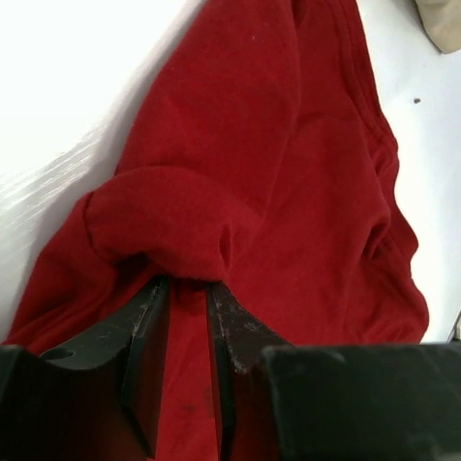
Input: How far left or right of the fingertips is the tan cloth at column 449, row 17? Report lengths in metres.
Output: right: 0.210 metres
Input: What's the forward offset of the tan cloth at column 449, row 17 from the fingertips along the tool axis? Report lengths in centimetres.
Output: about 25.0 centimetres
